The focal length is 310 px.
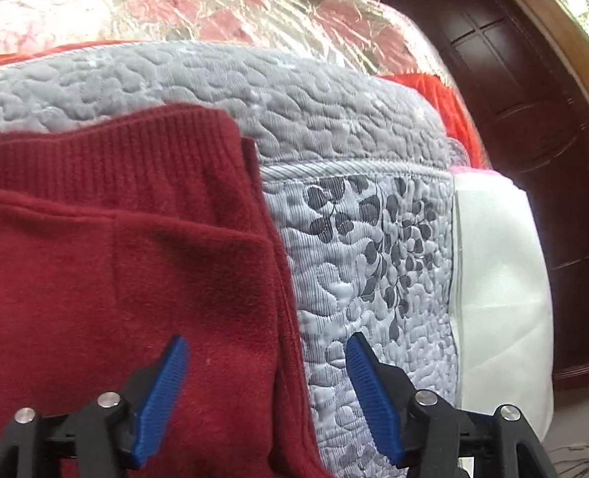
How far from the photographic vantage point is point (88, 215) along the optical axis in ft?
0.487

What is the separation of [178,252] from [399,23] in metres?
1.066

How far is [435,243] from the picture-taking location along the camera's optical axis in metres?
0.351

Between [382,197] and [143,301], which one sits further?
[382,197]

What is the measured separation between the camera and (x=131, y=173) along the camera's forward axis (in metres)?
0.170

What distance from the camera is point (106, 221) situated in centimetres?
15.2

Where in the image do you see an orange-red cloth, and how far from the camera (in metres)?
(433,92), 0.686 metres

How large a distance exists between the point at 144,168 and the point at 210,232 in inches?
2.40

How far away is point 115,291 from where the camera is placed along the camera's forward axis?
0.146 metres

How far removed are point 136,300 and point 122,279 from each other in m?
0.015

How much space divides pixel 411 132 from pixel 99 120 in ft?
1.021

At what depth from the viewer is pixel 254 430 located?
0.158 meters

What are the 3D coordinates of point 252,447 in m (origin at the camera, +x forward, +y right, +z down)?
(0.154, -0.023, 0.125)

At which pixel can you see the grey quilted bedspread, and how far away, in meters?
[367,268], 0.266 meters

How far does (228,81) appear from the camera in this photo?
22.4cm

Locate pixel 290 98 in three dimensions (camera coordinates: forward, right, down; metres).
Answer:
(0.249, -0.001, -0.123)

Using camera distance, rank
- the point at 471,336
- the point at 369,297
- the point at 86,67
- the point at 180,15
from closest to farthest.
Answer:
the point at 86,67 < the point at 369,297 < the point at 471,336 < the point at 180,15

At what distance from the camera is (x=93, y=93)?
0.172 metres

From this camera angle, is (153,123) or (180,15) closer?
(153,123)

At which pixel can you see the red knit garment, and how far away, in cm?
(105,268), 14.6 cm
